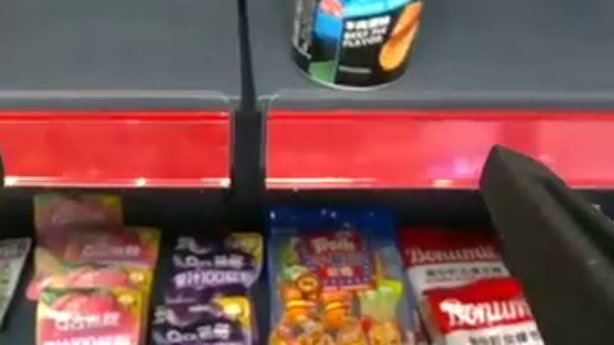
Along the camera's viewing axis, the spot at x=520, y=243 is 11.9 cm out.
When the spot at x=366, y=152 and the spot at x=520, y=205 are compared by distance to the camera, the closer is the spot at x=520, y=205.
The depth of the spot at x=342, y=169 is 32.9 cm.
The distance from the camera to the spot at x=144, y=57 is 34.2 cm.
